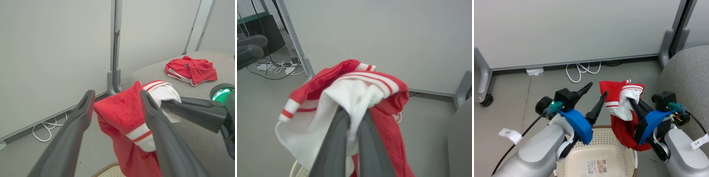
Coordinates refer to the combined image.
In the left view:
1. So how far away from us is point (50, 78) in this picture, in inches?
23.7
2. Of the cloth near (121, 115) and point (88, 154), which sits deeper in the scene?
point (88, 154)
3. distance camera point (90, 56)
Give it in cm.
68.5
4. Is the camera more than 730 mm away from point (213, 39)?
yep
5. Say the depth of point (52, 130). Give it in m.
0.707
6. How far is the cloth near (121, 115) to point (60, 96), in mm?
641
